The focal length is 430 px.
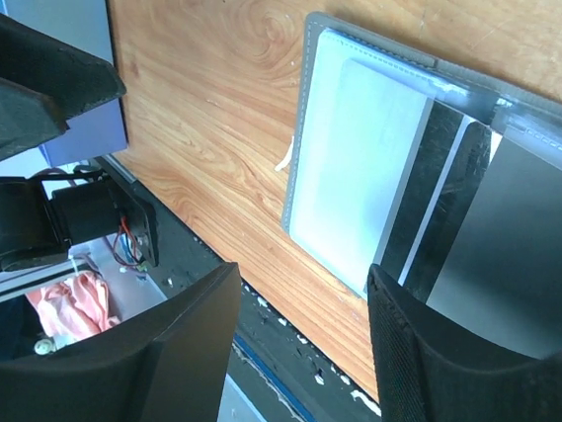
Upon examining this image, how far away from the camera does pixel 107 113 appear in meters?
0.41

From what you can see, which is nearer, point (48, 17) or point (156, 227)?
point (48, 17)

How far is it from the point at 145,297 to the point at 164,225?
0.649 feet

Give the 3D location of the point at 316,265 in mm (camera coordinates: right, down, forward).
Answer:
(19, 29, 222)

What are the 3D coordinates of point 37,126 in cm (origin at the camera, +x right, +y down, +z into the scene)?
(-7.6, -2.6, 13.9)

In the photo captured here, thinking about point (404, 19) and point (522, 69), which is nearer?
point (522, 69)

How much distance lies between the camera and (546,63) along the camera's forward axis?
10.6 centimetres

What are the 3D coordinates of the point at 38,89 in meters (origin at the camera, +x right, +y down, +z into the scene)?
(-0.095, -0.048, 0.175)

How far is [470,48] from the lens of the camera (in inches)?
4.78

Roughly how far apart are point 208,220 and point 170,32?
13.2cm

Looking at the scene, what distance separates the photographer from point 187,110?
0.30 metres

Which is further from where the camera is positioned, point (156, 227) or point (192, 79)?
point (156, 227)

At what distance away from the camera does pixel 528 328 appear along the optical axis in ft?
0.37

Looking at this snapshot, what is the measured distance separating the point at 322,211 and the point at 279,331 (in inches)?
5.19

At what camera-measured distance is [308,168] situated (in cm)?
18.0

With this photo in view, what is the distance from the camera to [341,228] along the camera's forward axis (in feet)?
0.57

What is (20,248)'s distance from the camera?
410mm

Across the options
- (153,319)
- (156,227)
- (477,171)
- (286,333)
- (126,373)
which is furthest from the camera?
(156,227)

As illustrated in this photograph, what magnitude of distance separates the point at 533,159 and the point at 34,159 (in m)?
0.52

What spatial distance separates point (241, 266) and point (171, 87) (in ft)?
0.45

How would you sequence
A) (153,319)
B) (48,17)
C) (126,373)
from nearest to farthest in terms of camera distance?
(126,373), (153,319), (48,17)

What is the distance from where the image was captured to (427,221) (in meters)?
0.14
